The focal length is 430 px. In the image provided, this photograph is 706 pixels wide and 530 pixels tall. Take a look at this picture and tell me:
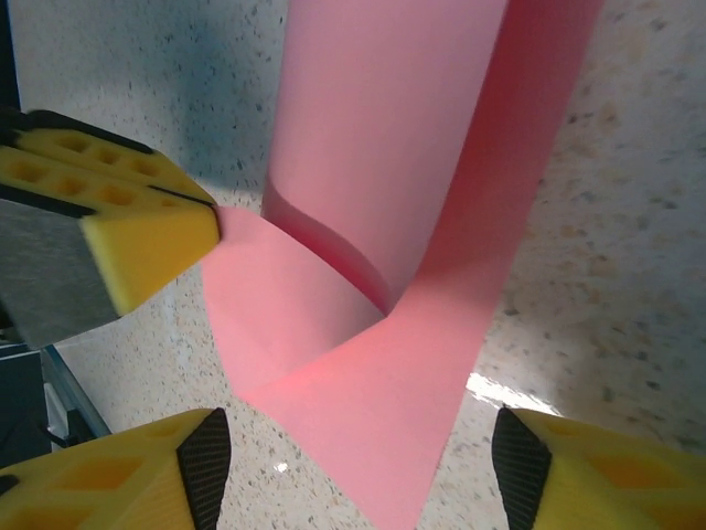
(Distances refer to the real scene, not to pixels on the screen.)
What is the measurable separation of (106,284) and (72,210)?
0.075ft

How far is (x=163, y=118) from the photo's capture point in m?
0.233

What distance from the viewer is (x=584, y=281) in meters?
0.091

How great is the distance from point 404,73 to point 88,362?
454 mm

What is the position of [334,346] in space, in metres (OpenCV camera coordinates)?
(-0.007, 0.026, 0.146)

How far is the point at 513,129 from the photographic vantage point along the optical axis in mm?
98

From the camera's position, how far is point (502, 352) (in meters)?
0.107

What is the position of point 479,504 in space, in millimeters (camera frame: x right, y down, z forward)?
(34, 64, 117)

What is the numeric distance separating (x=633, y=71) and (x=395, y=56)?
59mm

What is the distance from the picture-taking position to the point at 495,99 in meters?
0.100

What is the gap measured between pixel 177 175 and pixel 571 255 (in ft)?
0.409

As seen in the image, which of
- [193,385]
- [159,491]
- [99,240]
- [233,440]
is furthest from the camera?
[193,385]

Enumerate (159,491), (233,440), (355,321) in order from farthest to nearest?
1. (233,440)
2. (355,321)
3. (159,491)

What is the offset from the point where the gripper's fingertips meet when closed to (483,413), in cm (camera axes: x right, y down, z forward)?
(3.2, 0.3, 2.0)

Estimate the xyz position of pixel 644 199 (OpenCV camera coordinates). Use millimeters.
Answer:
(55, -13, 82)

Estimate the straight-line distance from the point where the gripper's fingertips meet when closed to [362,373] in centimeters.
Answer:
5.1

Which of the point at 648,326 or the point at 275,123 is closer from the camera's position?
the point at 648,326

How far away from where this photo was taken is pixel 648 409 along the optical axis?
0.281ft

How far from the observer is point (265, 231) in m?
0.144

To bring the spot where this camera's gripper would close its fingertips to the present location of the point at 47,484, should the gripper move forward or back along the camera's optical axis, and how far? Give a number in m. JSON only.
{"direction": "back", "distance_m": 0.031}

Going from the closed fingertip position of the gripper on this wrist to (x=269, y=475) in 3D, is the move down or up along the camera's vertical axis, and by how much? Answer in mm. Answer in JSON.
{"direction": "down", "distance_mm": 60}

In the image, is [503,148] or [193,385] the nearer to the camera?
[503,148]

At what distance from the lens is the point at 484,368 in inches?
4.38

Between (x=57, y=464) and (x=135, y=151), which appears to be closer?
(x=57, y=464)

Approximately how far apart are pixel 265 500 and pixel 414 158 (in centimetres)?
17.6

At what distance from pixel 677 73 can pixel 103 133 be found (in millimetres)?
164

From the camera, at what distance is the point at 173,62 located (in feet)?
0.707
